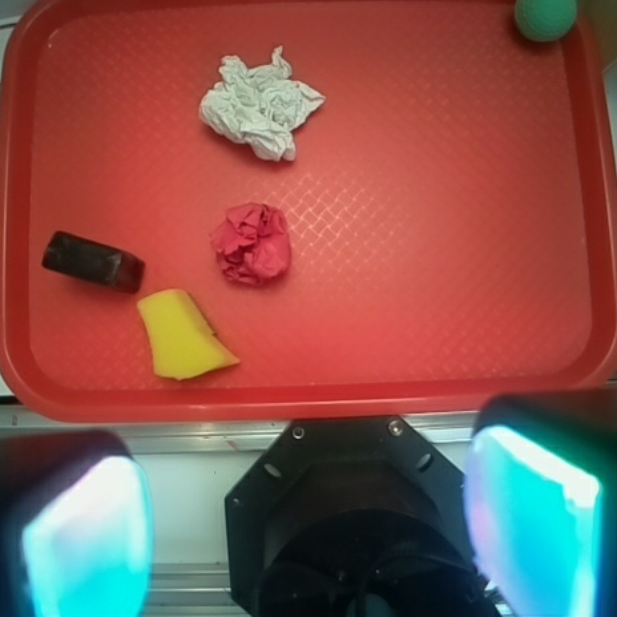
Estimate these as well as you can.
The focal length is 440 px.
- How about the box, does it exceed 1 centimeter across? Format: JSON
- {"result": true}
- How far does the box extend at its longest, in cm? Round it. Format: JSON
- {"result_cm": 6}
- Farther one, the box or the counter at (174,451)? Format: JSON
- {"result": "counter"}
